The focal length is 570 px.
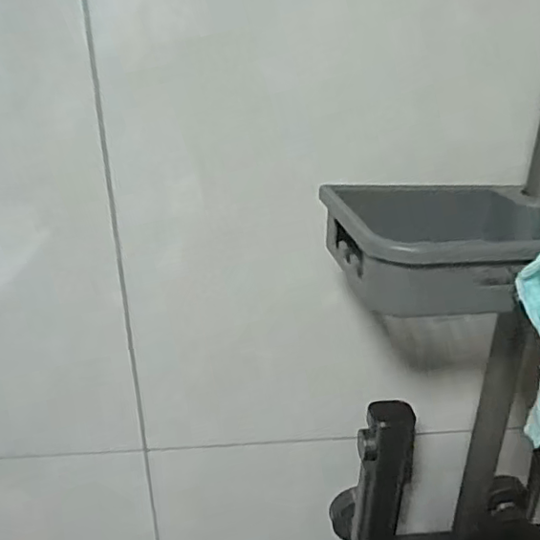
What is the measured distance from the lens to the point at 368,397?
47.0 centimetres

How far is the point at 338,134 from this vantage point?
1.310ft

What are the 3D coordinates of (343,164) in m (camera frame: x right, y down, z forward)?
(0.053, -0.071, 0.405)

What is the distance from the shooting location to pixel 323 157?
40.6cm

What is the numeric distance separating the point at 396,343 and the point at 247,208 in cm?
16.5

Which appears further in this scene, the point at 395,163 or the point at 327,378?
the point at 327,378

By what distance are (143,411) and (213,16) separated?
0.299 metres

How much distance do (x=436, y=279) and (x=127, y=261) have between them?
237 millimetres

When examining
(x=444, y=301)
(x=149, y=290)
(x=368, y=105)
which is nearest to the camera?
(x=444, y=301)

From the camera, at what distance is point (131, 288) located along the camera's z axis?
438 mm

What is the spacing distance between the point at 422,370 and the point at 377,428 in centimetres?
9.4

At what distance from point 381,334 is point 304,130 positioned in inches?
6.84

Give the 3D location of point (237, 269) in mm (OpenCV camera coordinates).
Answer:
(-24, 2, 446)

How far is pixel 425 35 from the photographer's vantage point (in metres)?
0.376

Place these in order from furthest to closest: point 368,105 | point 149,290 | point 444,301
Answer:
point 149,290
point 368,105
point 444,301

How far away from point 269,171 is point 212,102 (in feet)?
0.193

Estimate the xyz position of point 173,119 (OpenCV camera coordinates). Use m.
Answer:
(-0.062, -0.097, 0.397)

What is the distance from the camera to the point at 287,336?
0.466 m

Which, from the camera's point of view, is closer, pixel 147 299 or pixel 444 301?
pixel 444 301

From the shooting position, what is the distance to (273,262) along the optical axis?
1.454ft

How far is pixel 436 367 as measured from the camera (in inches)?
18.56

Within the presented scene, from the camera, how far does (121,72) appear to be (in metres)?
0.378

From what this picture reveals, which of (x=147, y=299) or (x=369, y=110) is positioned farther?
(x=147, y=299)
